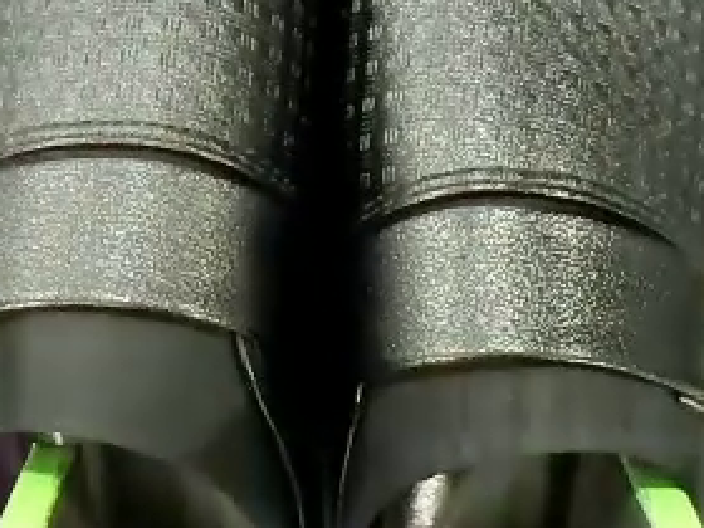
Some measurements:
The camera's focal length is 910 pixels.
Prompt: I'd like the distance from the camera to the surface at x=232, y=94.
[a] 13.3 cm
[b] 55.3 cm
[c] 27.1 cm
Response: a

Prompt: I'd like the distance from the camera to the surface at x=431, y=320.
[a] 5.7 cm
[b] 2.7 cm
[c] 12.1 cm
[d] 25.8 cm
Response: c

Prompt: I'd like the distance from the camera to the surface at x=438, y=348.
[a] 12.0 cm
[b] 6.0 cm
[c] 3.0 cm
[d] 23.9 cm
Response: a

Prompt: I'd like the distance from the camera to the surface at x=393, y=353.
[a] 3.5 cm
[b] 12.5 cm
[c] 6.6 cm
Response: b

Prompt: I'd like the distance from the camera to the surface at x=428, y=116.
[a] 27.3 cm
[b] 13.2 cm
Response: b

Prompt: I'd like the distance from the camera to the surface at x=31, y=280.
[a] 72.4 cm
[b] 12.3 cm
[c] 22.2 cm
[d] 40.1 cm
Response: b

